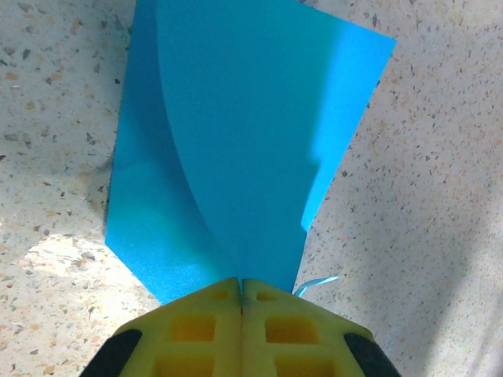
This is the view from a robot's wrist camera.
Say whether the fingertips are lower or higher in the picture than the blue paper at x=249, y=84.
lower
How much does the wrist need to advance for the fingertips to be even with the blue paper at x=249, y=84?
about 6.2 cm
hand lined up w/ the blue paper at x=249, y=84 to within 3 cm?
no
